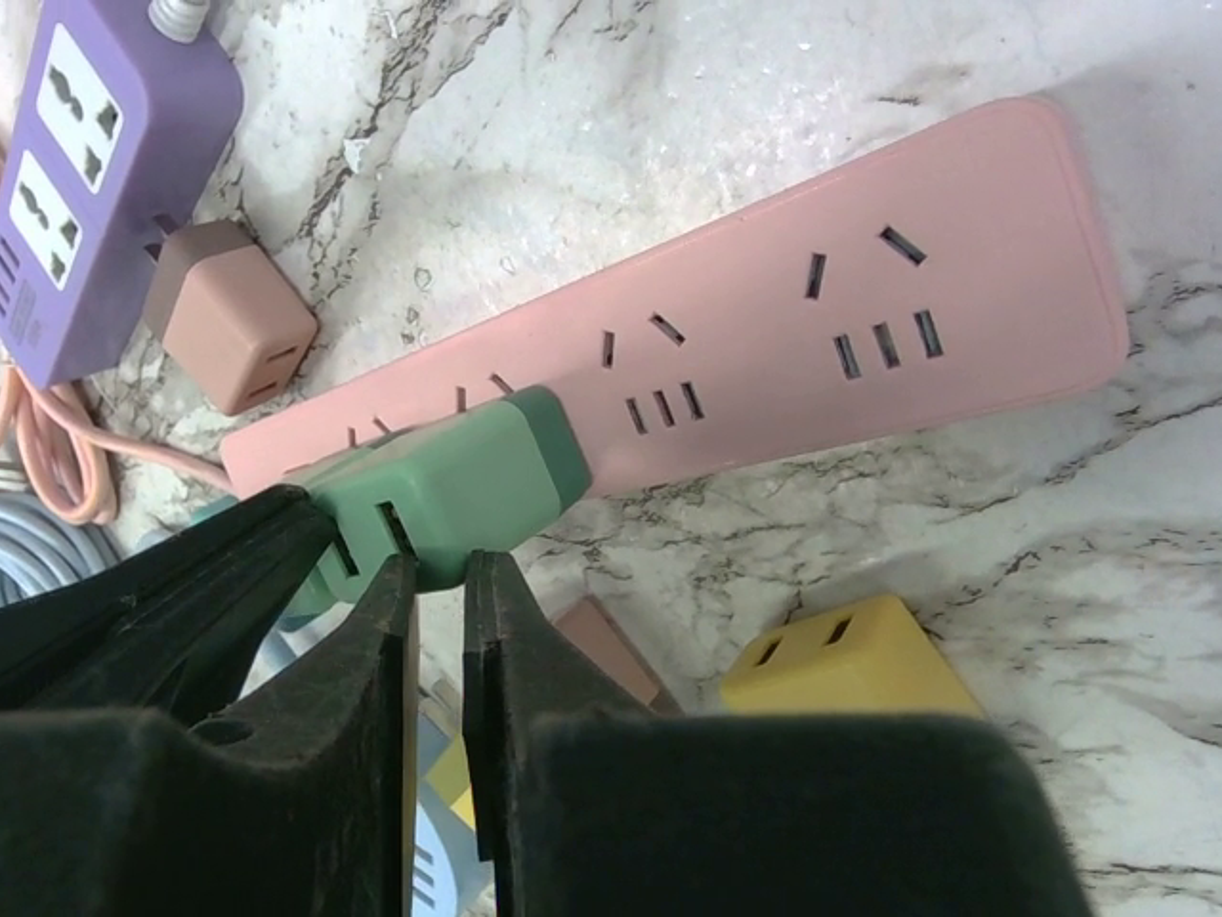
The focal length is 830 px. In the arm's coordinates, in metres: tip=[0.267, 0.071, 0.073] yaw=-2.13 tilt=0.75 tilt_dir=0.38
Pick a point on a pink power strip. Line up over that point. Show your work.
Pink power strip: pixel (892, 304)
Going straight down, the gripper lands at: (633, 436)
Offset right in the image: about 0.055 m
Offset up in the image: about 0.048 m
Image right, in the arm's axes = (cos(yaw), sin(yaw)) = (cos(-2.13), sin(-2.13)) = (-0.531, -0.848)
Image up, in the arm's axes = (-sin(yaw), cos(yaw)) = (0.848, -0.531)
Move = offset right * image right + offset up * image up = 0.055 * (-0.531, -0.848) + 0.048 * (0.848, -0.531) = (0.011, -0.072) m
Goal = tip + move = (0.267, 0.071) + (0.011, -0.072) = (0.278, -0.001) m
Distance to move = sqrt(0.011^2 + (-0.072)^2) = 0.073 m
Lined up before the move (within 0.02 m)? 0.073 >= 0.02, so no
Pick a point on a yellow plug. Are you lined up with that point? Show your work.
Yellow plug: pixel (852, 660)
Going straight down, the gripper lands at: (633, 436)
Offset right in the image: about 0.061 m
Offset up in the image: about -0.022 m
Image right, in the arm's axes = (cos(yaw), sin(yaw)) = (cos(-2.13), sin(-2.13)) = (-0.531, -0.848)
Image up, in the arm's axes = (-sin(yaw), cos(yaw)) = (0.848, -0.531)
Move = offset right * image right + offset up * image up = 0.061 * (-0.531, -0.848) + (-0.022) * (0.848, -0.531) = (-0.051, -0.040) m
Goal = tip + move = (0.267, 0.071) + (-0.051, -0.040) = (0.216, 0.031) m
Distance to move = sqrt((-0.051)^2 + (-0.040)^2) = 0.065 m
Lined up (within 0.02 m)? 0.065 >= 0.02, so no
